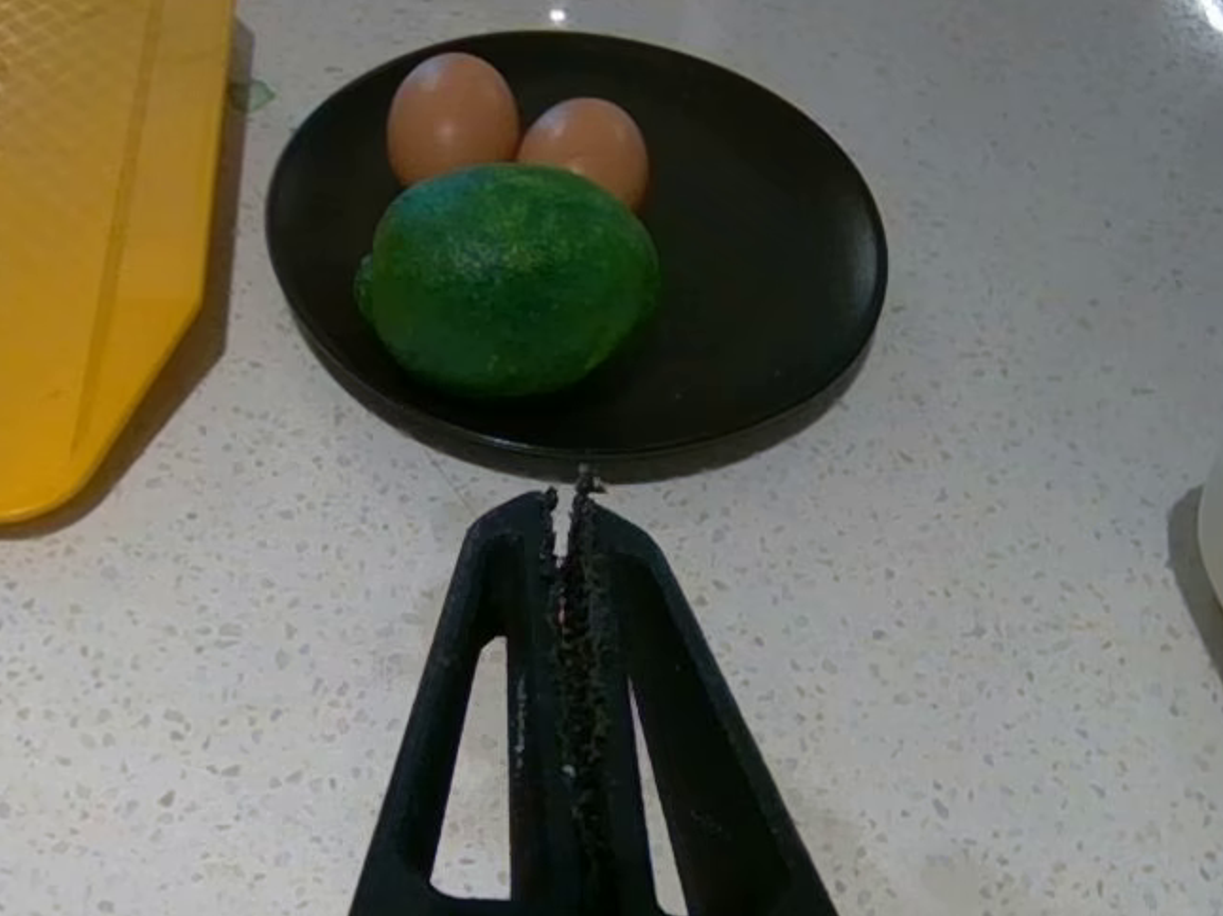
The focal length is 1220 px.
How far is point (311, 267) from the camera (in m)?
0.38
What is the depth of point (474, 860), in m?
0.29
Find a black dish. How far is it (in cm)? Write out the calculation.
Position in the image: (741, 358)
Opposite edges: (267, 238), (884, 267)
Span in the image = sqrt((884 - 267)^2 + (267 - 238)^2) = 618 px
Actual span ≈ 19.7 cm
Depth = focal length * actual span / span in the image = 1220 * 19.7 / 618 = 38.9 cm
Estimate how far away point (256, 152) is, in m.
0.43
